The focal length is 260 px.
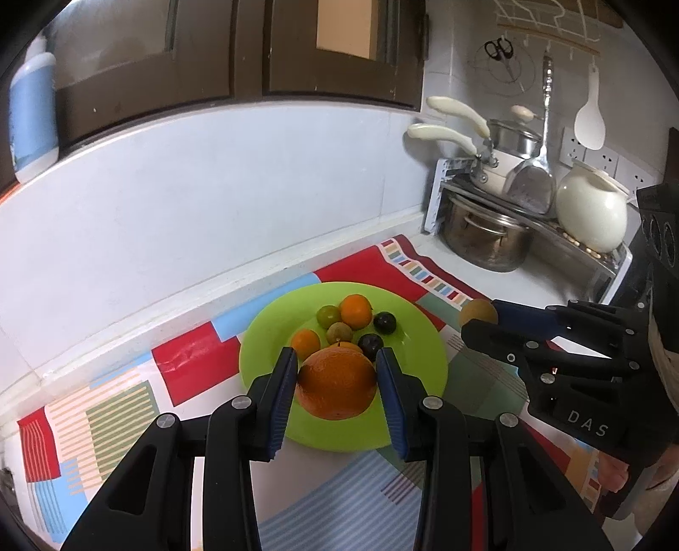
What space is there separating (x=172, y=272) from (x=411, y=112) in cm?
43.5

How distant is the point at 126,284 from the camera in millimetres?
209

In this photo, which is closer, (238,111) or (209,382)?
(238,111)

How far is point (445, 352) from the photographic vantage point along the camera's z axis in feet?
0.849

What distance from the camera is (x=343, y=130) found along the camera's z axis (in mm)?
294

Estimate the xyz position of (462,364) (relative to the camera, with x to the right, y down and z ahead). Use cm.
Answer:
(14.7, 9.0, 27.0)

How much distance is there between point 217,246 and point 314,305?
5.41 inches

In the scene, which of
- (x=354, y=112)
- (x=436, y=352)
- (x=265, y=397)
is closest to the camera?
(x=265, y=397)

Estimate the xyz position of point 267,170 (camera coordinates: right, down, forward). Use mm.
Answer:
(-76, -130, 262)

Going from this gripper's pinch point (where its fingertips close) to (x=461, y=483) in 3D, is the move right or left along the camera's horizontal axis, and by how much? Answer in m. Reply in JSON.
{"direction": "right", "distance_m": 0.029}

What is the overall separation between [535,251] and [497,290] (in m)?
0.258

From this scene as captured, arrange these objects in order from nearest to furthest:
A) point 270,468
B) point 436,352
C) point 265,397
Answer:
point 265,397 < point 270,468 < point 436,352

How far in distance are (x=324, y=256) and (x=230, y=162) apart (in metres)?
0.188

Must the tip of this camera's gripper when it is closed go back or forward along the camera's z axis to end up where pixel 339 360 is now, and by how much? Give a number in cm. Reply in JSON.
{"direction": "back", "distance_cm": 1.8}

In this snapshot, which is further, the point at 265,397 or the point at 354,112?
the point at 354,112

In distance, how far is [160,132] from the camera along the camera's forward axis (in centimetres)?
16.3

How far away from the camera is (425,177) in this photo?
18.32 inches

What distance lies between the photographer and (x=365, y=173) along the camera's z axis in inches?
14.15

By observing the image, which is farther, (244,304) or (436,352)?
(244,304)

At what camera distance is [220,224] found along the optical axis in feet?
0.845

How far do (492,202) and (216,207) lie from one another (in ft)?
1.359

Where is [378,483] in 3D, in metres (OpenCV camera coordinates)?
(0.035, 0.164, 0.171)

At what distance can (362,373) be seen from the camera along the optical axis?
0.368 ft

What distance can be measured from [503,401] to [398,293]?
207 mm

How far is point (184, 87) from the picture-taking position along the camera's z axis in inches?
7.47

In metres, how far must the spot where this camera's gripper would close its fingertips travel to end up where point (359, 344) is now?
0.137

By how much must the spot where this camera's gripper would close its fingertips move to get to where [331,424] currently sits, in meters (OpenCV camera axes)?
(-0.004, 0.084, 0.075)
